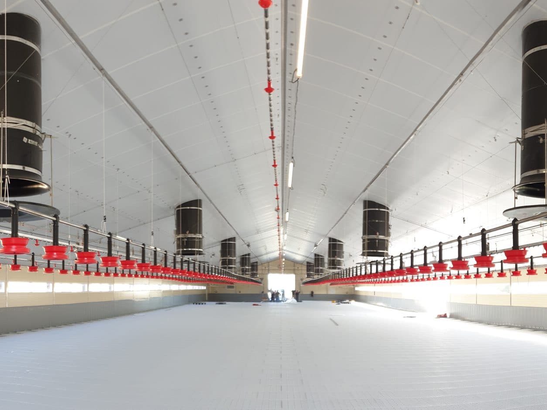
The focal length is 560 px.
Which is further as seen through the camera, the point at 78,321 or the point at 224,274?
the point at 224,274

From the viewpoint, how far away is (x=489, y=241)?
27.0m

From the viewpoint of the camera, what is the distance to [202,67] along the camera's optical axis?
13096mm

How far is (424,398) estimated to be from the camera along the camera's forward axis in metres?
8.20

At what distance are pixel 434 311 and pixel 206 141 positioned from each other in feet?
84.7

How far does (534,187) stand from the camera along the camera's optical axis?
9276 millimetres

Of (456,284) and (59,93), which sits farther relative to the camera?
(456,284)

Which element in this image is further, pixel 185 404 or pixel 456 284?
pixel 456 284

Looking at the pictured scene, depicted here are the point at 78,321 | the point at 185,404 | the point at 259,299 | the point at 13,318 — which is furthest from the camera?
the point at 259,299

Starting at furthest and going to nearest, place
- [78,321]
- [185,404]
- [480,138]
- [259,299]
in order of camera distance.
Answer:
[259,299]
[78,321]
[480,138]
[185,404]

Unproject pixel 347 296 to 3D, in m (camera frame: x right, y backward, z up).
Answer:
(10.47, -78.46, -12.82)

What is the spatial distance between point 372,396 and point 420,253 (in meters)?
31.7

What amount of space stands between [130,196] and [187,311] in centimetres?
1917

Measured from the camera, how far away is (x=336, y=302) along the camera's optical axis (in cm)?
6480

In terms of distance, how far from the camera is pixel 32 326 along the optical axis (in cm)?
2180

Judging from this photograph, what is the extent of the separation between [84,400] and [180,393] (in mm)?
1380

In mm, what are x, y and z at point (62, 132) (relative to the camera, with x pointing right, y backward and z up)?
(-4942, -13153, 1708)

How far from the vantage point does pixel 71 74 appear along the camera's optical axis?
11.2 metres

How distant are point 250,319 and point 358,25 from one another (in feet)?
65.4

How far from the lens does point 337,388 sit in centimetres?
900

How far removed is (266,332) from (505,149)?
35.7 feet

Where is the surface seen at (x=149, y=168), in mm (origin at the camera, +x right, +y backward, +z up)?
(-4150, -18747, 1211)

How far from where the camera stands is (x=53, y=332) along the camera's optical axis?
20.1m
